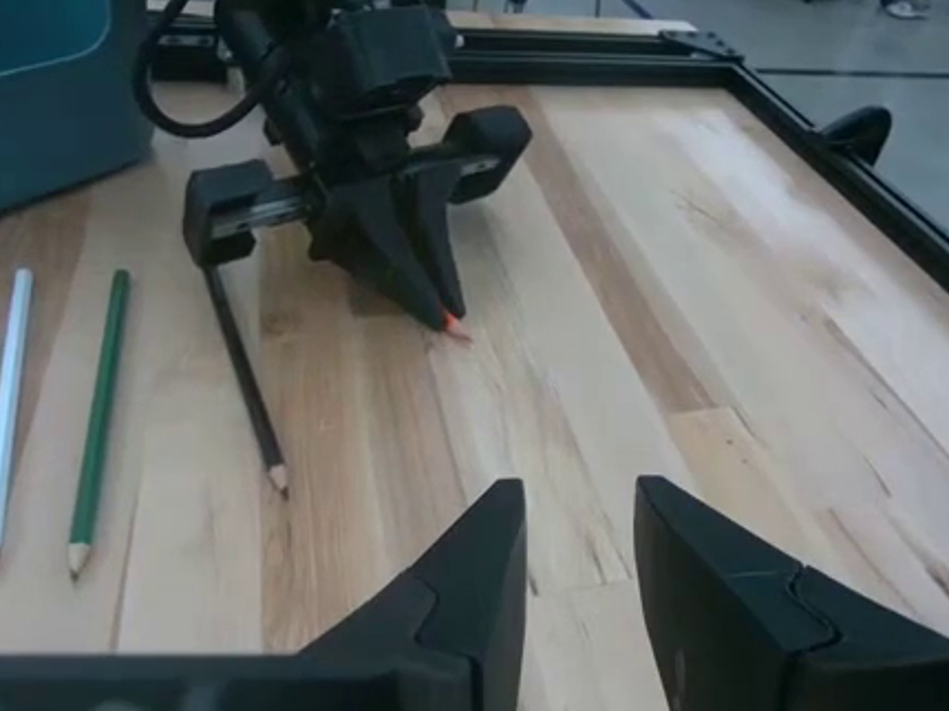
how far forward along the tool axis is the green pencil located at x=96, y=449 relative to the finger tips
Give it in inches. 6.0 in.
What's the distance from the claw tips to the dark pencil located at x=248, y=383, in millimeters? 239 mm.
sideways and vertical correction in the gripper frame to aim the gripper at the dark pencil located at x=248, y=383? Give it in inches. Left: 5.0 in, down: 2.2 in.
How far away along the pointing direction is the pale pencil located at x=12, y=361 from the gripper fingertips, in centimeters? 19.2 cm.
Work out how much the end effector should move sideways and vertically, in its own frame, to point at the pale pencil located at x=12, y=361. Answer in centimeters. Left: 22.6 cm, down: 4.4 cm.
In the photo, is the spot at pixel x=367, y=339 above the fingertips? Yes.
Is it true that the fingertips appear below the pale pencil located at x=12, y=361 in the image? Yes.
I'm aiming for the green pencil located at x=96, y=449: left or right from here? Left.
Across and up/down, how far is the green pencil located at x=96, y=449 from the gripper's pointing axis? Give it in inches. Left: 6.8 in, down: 2.6 in.
